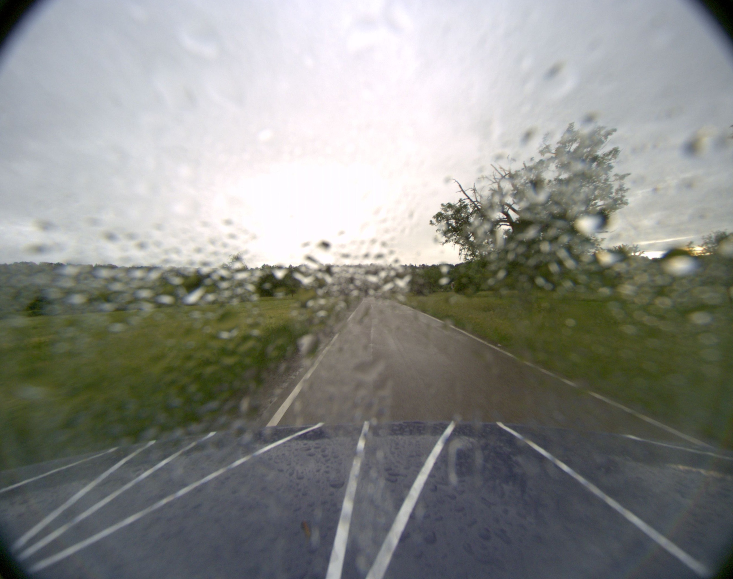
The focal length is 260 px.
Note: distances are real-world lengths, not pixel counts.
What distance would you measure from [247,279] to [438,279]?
39673mm

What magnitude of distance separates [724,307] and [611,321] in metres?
14.2

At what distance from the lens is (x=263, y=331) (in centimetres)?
719

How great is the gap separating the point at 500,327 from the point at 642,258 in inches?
3135

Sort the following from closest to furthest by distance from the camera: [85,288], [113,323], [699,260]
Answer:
1. [113,323]
2. [699,260]
3. [85,288]

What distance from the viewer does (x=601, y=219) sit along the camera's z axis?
1182 centimetres

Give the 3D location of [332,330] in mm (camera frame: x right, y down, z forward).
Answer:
(-1533, 1643, 11180)

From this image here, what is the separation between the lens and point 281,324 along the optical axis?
870 centimetres

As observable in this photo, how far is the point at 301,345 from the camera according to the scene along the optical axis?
316 inches

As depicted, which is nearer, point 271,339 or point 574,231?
point 271,339

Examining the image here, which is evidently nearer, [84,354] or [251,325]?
[84,354]

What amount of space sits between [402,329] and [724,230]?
782 inches

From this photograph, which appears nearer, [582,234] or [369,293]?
[582,234]

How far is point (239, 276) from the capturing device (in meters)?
51.5

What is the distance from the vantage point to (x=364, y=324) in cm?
1202

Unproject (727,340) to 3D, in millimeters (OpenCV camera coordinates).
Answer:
(8104, 1092, 5800)

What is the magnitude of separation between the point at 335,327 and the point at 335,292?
62487 mm

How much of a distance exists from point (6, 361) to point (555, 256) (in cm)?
1876

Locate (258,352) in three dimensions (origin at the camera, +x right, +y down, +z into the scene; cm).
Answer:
(-247, 137, 583)

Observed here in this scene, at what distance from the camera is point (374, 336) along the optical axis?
28.1 feet

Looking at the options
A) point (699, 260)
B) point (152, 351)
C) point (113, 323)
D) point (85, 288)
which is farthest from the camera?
point (85, 288)

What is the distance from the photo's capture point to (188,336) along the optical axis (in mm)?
8219

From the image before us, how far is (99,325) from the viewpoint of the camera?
1232 centimetres
